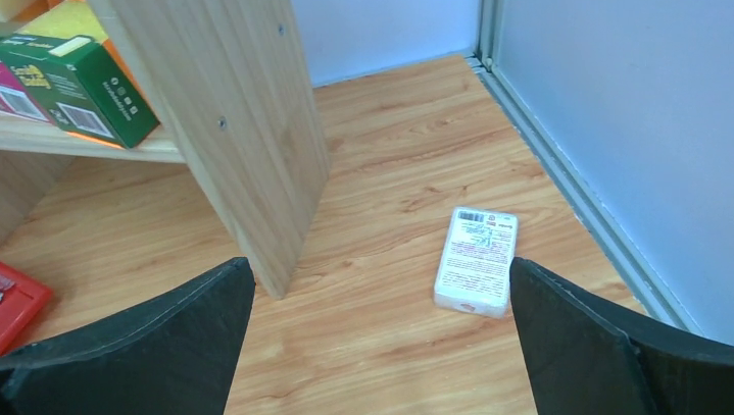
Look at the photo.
The distance between the lens and the pink-white packet at (477, 259) is 0.43 m.
Seen from the camera, of pixel (400, 82) and pixel (615, 384) the further one is pixel (400, 82).
The camera is separated from pixel (358, 366) by 0.41 m.
Measured from the camera, pixel (475, 208) is 0.51 m away.
Pixel (209, 263) lies at roughly 0.50 m from the camera.
Measured from the camera, pixel (27, 20) is 0.31 m away.
The depth of pixel (227, 193) is 0.34 m.
